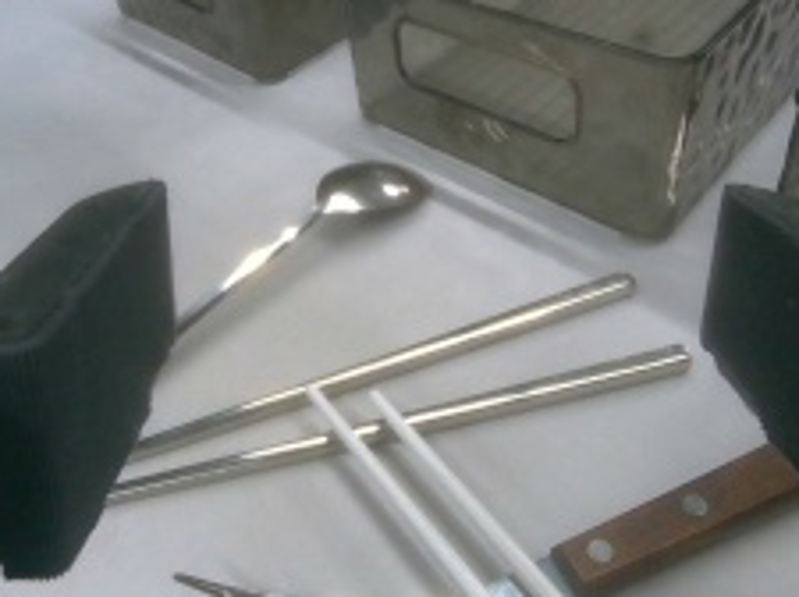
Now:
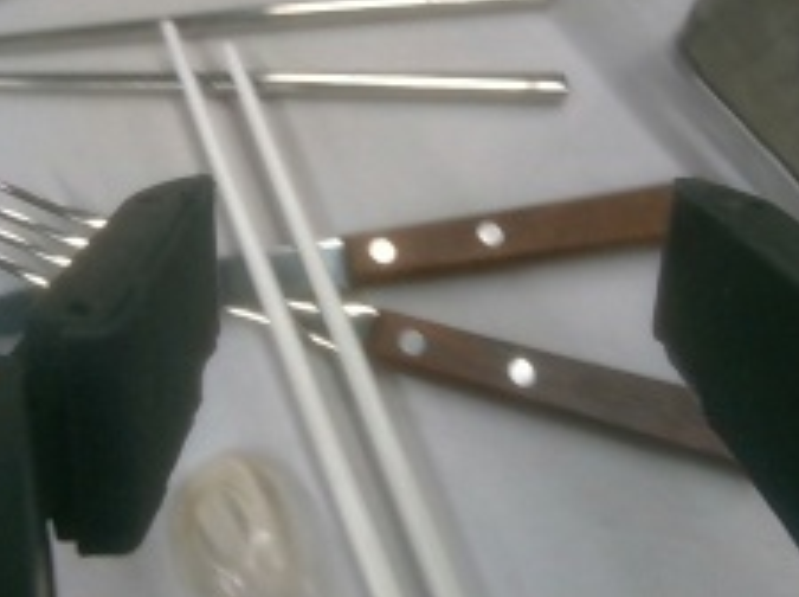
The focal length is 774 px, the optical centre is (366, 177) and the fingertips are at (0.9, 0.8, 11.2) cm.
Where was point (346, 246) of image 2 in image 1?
[559, 559]
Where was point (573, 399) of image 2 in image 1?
out of view
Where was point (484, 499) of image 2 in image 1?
out of view
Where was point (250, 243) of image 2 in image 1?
[469, 580]
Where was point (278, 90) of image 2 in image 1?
[425, 427]
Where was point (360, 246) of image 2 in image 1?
[575, 553]
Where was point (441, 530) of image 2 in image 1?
out of view
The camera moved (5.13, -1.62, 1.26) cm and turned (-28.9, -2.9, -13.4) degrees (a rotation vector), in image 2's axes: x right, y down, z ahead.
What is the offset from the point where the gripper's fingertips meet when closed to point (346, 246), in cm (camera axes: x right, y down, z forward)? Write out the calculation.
Match in image 1: (559, 559)
Lens distortion: small
Corrected for the turn = (559, 559) rotated by (28.9, 2.9, 13.4) degrees = (536, 180)
Disparity in x = 536 - 346 = 190 px
Pixels from centre = 536 - 366 = 170 px
Depth = (focal length * move right - pixels from centre * move ahead) / disparity = (774 * 5.13 - 170 * 1.26) / 190 = (3970.62 - 214.2) / 190 = 3756.42 / 190 = 19.8 cm
Right of the camera = (x - centre x) * depth / focal length = (346 - 366) * 19.8 / 774 = -0.5 cm
Down from the camera = (y - centre y) * depth / focal length = (246 - 177) * 19.8 / 774 = 1.8 cm
From the fingertips = (right, down, depth) - fingertips = (-0.5, 1.8, 19.8) - (0.9, 0.8, 11.2) = (-1.4, 1.0, 8.6) cm
Would closing now pinch that exact spot? no
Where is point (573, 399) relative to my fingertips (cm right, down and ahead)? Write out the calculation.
Match in image 1: out of view, so can't triangulate
Depth by eye ≈ 17.8 cm
Right of the camera = (x - centre x) * depth / focal length = (573 - 366) * 17.8 / 774 = 4.8 cm
Down from the camera = (y - centre y) * depth / focal length = (399 - 177) * 17.8 / 774 = 5.1 cm
From the fingertips = (right, down, depth) - fingertips = (4.8, 5.1, 17.8) - (0.9, 0.8, 11.2) = (3.9, 4.3, 6.6) cm
Would closing now pinch that exact spot? no
